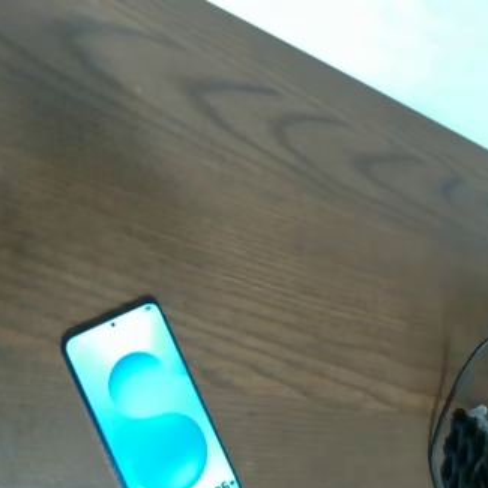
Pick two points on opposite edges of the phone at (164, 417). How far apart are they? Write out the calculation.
Physical span ≈ 7.3 cm
Opposite edges: (104, 444), (202, 400)
Span in pixels = √((202 - 104)² + (444 - 400)²) = 107 px
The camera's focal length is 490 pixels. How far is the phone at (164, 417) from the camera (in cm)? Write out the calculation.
Depth = focal length · physical span / span in pixels = 490 · 7.3 / 107 = 33.4 cm
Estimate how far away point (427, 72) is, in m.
0.520
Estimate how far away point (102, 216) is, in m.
0.356
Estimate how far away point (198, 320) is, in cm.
37.6
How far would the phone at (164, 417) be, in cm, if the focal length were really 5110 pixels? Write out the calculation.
Depth = focal length · physical span / span in pixels = 5110 · 7.3 / 107 = 348.6 cm
